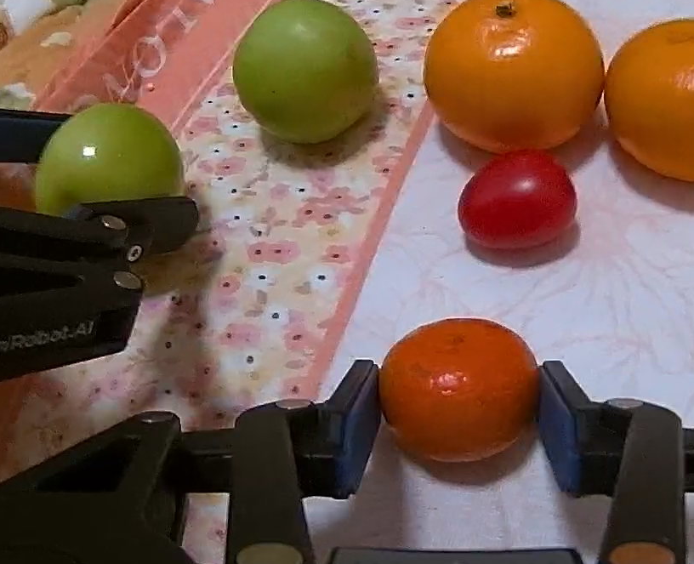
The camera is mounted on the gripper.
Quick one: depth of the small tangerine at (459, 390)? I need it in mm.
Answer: It's about 130 millimeters away.
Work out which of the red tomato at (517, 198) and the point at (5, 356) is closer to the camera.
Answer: The point at (5, 356) is nearer.
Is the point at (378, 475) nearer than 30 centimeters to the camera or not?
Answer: yes
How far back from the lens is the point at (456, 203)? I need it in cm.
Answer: About 21.1 centimeters.
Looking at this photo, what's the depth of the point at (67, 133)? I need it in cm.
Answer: The camera is 19.4 centimeters from the point at (67, 133).
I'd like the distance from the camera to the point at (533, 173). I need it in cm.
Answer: Somewhere near 18.1 centimeters.
